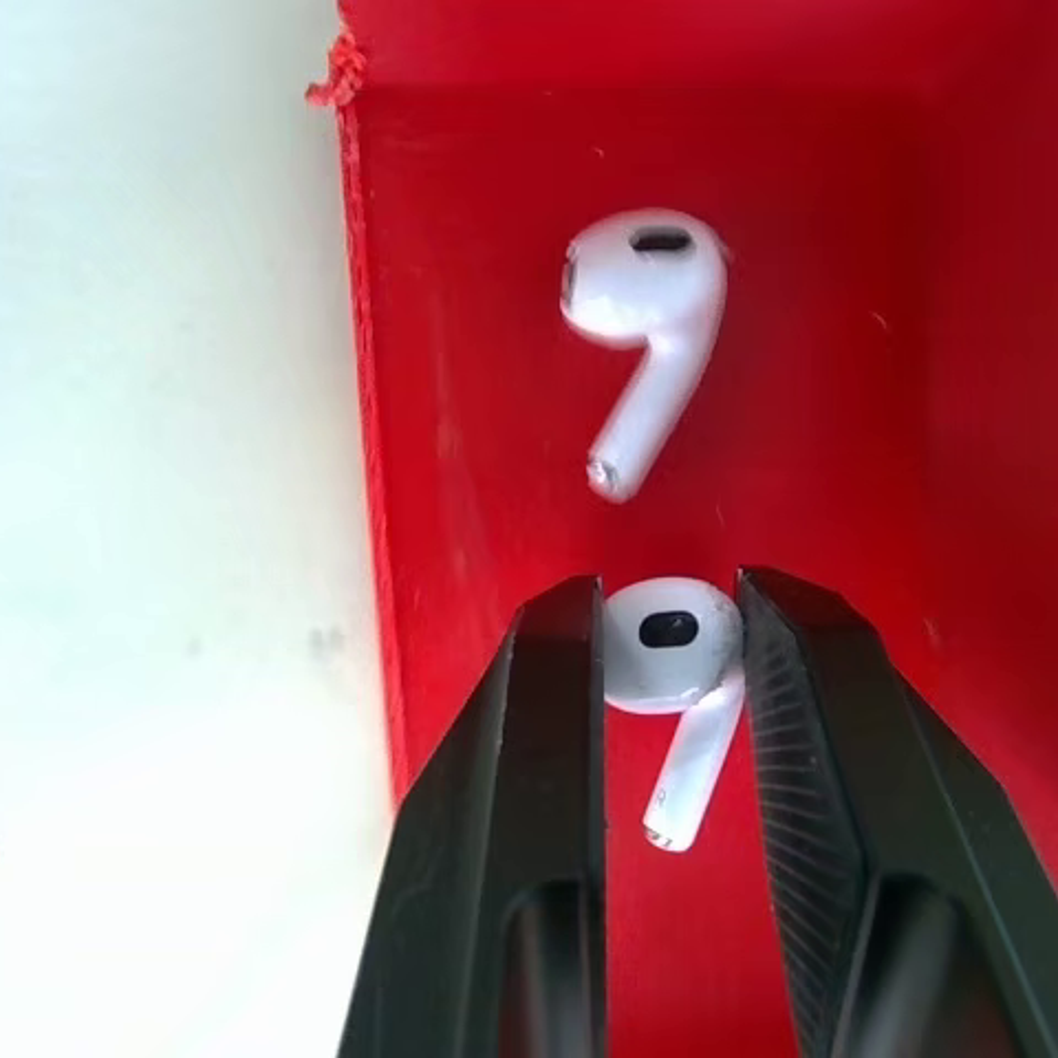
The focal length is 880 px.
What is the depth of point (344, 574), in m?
0.13
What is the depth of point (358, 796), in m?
0.13
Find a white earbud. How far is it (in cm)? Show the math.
Location: (646, 276)
Endpoints: (642, 212), (642, 481)
Size in the image = 481 - 212 = 269 px
True size ~ 3.6 cm
Distance = focal length * true size / size in the image = 880 * 3.6 / 269 = 11.8 cm
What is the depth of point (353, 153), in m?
0.12
